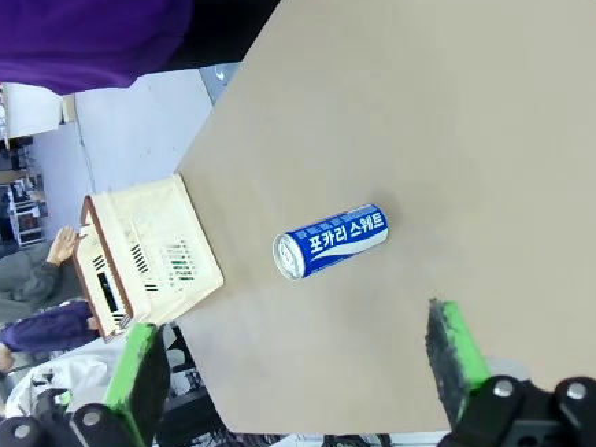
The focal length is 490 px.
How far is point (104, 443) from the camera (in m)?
0.09
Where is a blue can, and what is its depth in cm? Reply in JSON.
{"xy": [314, 247], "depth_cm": 50.8}
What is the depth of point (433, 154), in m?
0.50
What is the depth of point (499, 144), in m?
0.44
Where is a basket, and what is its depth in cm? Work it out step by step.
Location: (144, 261)
Edge pixels: (117, 190), (167, 321)
Span in pixels = √((167 − 117)² + (321 − 190)²) = 140 px
Actual span ≈ 27.5 cm
Distance from the camera = focal length × actual span ÷ span in pixels = 490 × 27.5 ÷ 140 = 96.2 cm
